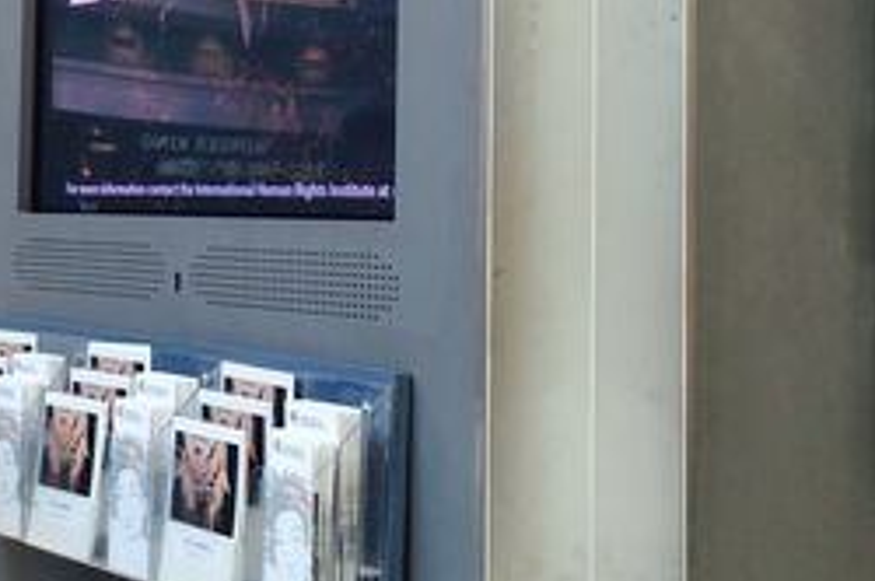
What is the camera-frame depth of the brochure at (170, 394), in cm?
166.8
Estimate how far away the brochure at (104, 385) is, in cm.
174.3
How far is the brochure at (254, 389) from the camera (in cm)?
158.6
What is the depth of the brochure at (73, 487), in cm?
171.6
